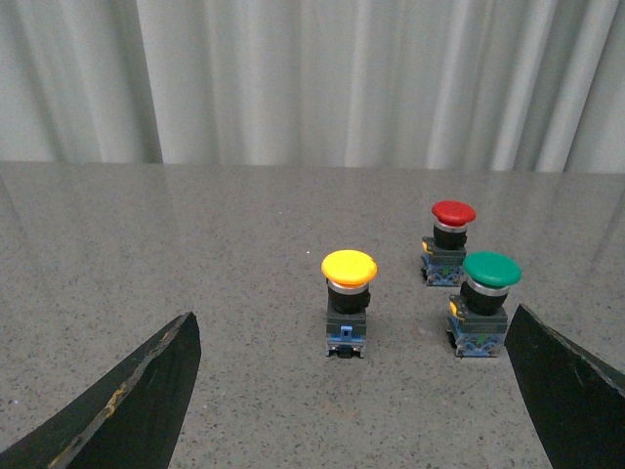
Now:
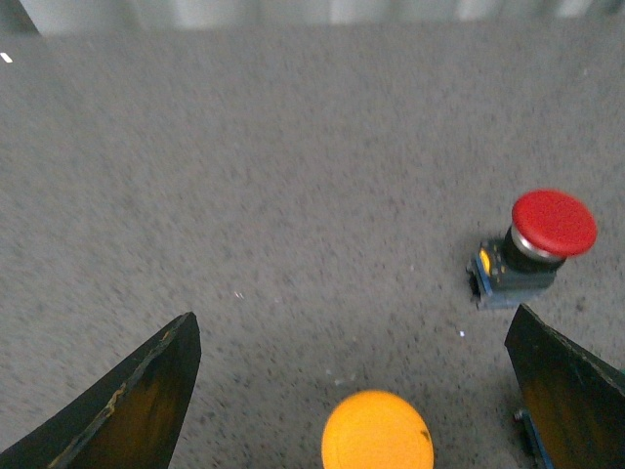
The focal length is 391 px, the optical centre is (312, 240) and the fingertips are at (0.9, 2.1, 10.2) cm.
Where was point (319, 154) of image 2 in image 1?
[332, 219]
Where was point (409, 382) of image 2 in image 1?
[379, 313]
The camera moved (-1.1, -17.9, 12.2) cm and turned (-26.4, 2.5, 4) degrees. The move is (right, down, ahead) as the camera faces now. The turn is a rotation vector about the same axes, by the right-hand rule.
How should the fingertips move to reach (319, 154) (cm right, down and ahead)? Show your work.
Match in image 1: (332, 219)
Lens distortion: small
With the camera's turn undone = (332, 219) rotated by (26.4, -2.5, -4) degrees = (308, 18)
Parallax in y = 18 - 154 = -136 px
Pixels from centre = 18 - 240 = -222 px
Depth = (focal length * move down - pixels from centre * move ahead) / parallax = (391 * (-17.9) - (-222) * 12.2) / (-136) = (-6998.9 - (-2708.4)) / (-136) = -4290.5 / (-136) = 31.5 cm
Right of the camera = (x - centre x) * depth / focal length = (319 - 312) * 31.5 / 391 = 0.6 cm
Down from the camera = (y - centre y) * depth / focal length = (154 - 240) * 31.5 / 391 = -6.9 cm
From the fingertips = (right, down, depth) - fingertips = (0.6, -6.9, 31.5) - (0.9, 2.1, 10.2) = (-0.3, -9.0, 21.3) cm
If I closed now, would that point be between the fingertips? no
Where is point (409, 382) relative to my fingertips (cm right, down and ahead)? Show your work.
Match in image 1: (379, 313)
Lens distortion: small
With the camera's turn undone = (379, 313) rotated by (26.4, -2.5, -4) degrees = (361, 125)
Parallax in y = 125 - 382 = -257 px
Pixels from centre = 125 - 240 = -115 px
Depth = (focal length * move down - pixels from centre * move ahead) / parallax = (391 * (-17.9) - (-115) * 12.2) / (-257) = (-6998.9 - (-1403)) / (-257) = -5595.9 / (-257) = 21.8 cm
Right of the camera = (x - centre x) * depth / focal length = (409 - 312) * 21.8 / 391 = 5.4 cm
Down from the camera = (y - centre y) * depth / focal length = (382 - 240) * 21.8 / 391 = 7.9 cm
From the fingertips = (right, down, depth) - fingertips = (5.4, 7.9, 21.8) - (0.9, 2.1, 10.2) = (4.5, 5.8, 11.6) cm
If I closed now, would that point be between the fingertips? no
